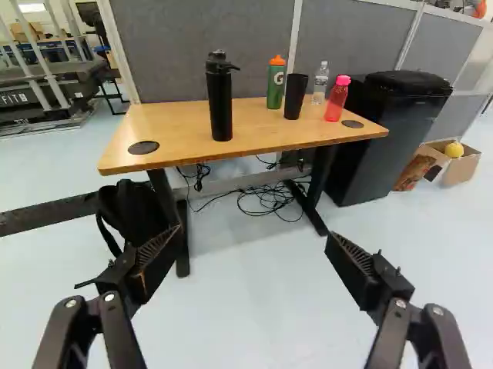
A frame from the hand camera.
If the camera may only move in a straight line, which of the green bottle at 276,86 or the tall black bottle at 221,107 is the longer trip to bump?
the green bottle
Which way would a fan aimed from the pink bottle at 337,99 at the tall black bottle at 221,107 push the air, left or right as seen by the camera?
left
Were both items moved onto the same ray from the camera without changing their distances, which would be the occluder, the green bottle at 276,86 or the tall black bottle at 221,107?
the tall black bottle
